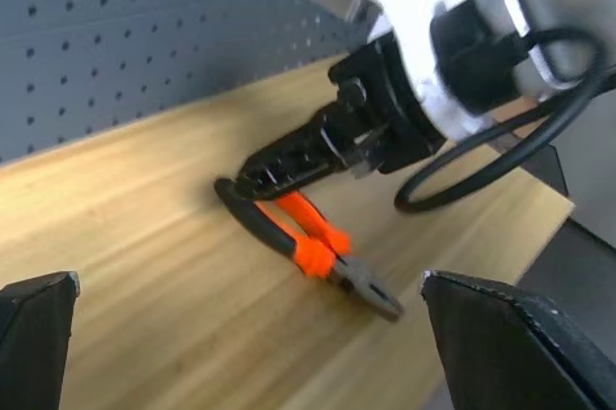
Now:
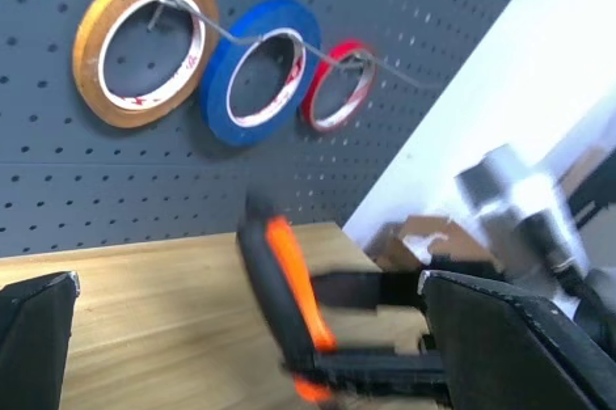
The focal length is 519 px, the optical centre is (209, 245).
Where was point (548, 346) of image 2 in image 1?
on the gripper
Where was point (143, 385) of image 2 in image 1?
[175, 284]
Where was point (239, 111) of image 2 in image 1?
out of view
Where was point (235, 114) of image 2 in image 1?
out of view
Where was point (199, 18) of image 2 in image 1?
out of view
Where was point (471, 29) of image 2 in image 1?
out of view
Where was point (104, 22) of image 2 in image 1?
out of view
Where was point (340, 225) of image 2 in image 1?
hidden
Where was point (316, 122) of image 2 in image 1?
out of view
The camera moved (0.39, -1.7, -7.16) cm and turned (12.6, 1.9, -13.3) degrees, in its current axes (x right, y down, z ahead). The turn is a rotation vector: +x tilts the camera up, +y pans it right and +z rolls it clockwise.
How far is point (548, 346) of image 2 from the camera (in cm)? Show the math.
In image 1: it moves with the camera, so can't triangulate
Depth ≈ 7.0 cm
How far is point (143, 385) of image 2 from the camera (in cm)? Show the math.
In image 1: (175, 284)
Lens distortion: small
With the camera's turn undone = (175, 284) rotated by (-12.6, -1.9, 13.3) degrees = (134, 390)
Shift in x = 134 - 143 = -9 px, too small to triangulate
Depth ≈ 37.2 cm
